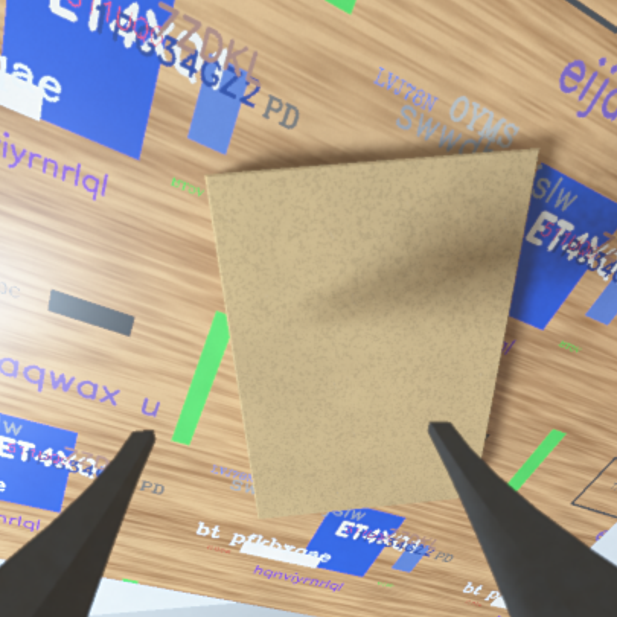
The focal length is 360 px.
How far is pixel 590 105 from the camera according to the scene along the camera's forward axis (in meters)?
0.158

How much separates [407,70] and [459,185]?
0.048 meters

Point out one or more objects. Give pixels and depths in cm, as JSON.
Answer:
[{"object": "box", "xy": [366, 319], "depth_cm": 15.5}]

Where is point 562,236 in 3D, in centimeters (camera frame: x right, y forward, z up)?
(11.5, 17.6, 3.1)

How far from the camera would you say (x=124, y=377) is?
0.175m

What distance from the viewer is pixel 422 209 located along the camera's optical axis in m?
0.143

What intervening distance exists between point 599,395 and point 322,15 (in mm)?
231

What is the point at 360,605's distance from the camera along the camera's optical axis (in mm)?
256

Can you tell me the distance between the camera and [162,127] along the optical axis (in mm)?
143

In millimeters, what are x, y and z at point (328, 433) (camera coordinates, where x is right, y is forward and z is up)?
(9, 173, -62)

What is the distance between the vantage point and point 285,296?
5.83 inches

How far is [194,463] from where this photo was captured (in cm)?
19.7

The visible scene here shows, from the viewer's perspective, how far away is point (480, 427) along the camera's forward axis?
18.2 cm
